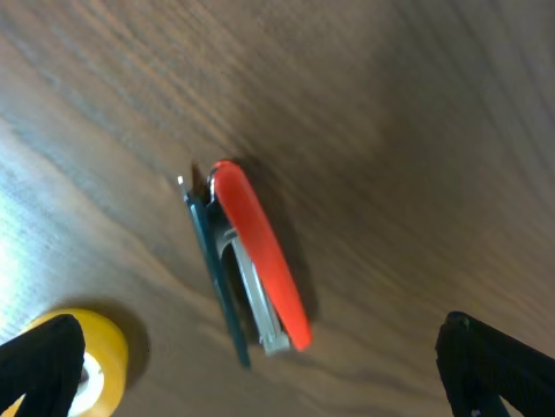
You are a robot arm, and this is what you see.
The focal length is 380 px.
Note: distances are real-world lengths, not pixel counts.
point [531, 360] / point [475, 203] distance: 18.3 cm
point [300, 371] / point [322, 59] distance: 17.3 cm
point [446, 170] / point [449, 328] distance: 15.4 cm
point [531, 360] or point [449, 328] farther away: Point [449, 328]
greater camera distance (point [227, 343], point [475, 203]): Point [475, 203]
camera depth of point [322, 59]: 19.1 cm
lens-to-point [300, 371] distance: 22.1 cm
